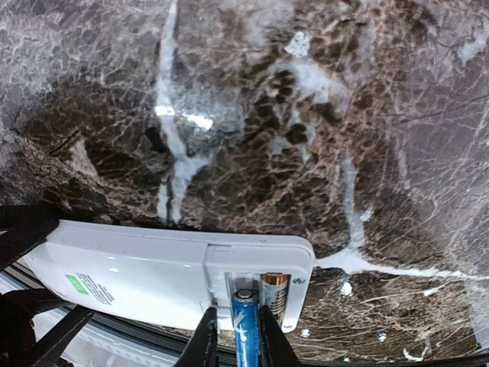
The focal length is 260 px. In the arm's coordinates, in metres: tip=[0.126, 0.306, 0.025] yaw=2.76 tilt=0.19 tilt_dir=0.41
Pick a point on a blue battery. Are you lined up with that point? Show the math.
Blue battery: at (245, 298)
Going straight down, the gripper lands at: (238, 316)
Gap right in the picture ≈ 0.002 m
Gap up in the picture ≈ 0.014 m
Picture right, in the arm's axes = (cos(yaw), sin(yaw)) = (cos(2.76), sin(2.76)) = (-0.928, 0.372)
Picture up, in the arm's axes = (-sin(yaw), cos(yaw)) = (-0.372, -0.928)
Move = gap right × picture right + gap up × picture up = 0.002 × (-0.928, 0.372) + 0.014 × (-0.372, -0.928) = (-0.007, -0.012) m
New position = tip + move = (0.126, 0.306) + (-0.007, -0.012) = (0.119, 0.294) m
Distance to move = √((-0.007)² + (-0.012)²) = 0.014 m
Lined up (within 0.02 m)? 0.014 < 0.02, so yes
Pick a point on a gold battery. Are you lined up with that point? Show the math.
Gold battery: at (273, 284)
Going straight down, the gripper lands at: (238, 316)
Gap right in the picture ≈ 0.012 m
Gap up in the picture ≈ 0.022 m
Picture right, in the arm's axes = (cos(yaw), sin(yaw)) = (cos(2.76), sin(2.76)) = (-0.928, 0.372)
Picture up, in the arm's axes = (-sin(yaw), cos(yaw)) = (-0.372, -0.928)
Move = gap right × picture right + gap up × picture up = 0.012 × (-0.928, 0.372) + 0.022 × (-0.372, -0.928) = (-0.019, -0.016) m
New position = tip + move = (0.126, 0.306) + (-0.019, -0.016) = (0.107, 0.290) m
Distance to move = √((-0.019)² + (-0.016)²) = 0.025 m
Lined up (within 0.02 m)? 0.025 ≥ 0.02, so no
